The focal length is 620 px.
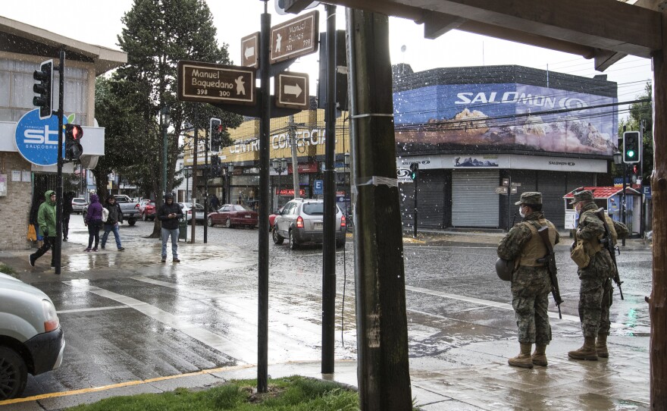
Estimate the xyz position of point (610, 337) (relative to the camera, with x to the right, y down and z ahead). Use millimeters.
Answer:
(3558, 1699, 7938)

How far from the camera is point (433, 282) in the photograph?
1277cm

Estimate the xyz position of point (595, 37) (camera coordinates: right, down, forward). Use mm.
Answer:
(1620, -1039, 3824)

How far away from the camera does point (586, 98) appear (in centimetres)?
3494

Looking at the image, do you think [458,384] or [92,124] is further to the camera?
[92,124]

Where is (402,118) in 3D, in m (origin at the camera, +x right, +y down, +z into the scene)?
(3.89, -4.87, 34.69)

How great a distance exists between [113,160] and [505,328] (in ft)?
111

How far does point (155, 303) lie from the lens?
9953mm

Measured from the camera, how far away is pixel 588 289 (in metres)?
6.62

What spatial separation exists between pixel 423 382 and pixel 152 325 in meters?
4.27

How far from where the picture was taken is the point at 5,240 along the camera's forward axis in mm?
18672

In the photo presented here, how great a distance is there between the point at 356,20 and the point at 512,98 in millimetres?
30460

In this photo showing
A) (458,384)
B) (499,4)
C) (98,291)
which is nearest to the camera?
(499,4)

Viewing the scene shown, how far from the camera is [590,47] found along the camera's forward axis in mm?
4520

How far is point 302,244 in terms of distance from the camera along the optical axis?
2011cm

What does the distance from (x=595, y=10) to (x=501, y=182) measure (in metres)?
29.6

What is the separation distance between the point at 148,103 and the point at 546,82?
829 inches

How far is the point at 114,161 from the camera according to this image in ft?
125

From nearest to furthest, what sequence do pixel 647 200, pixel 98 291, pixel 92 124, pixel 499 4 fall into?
pixel 499 4
pixel 98 291
pixel 92 124
pixel 647 200

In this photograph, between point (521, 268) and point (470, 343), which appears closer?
point (521, 268)

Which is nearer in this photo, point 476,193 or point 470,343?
point 470,343

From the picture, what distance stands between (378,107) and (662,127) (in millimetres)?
1867

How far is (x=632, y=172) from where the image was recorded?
2497 centimetres
